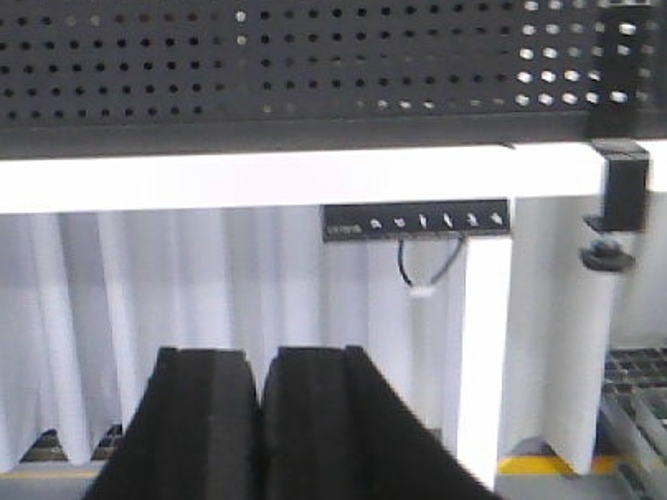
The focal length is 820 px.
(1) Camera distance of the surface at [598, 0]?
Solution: 0.55 m.
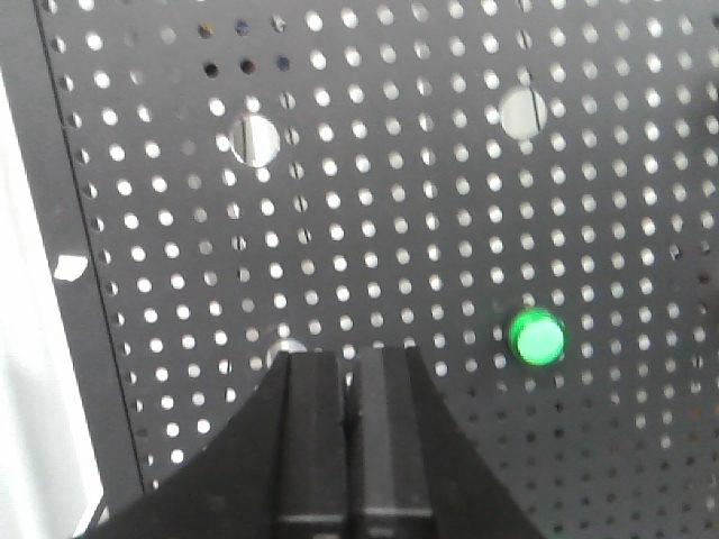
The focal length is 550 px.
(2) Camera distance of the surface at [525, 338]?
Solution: 0.28 m.
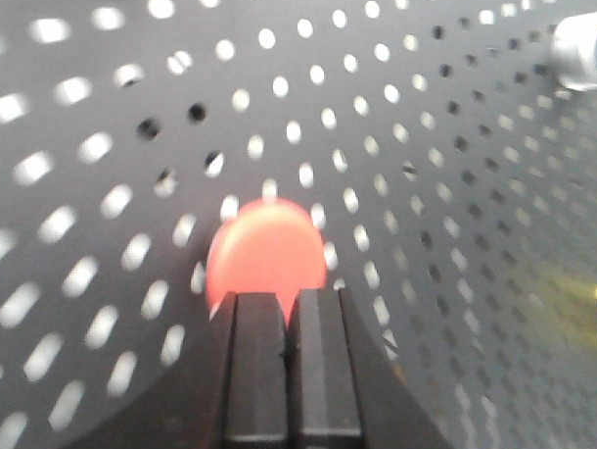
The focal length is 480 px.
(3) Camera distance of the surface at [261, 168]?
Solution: 0.16 m.
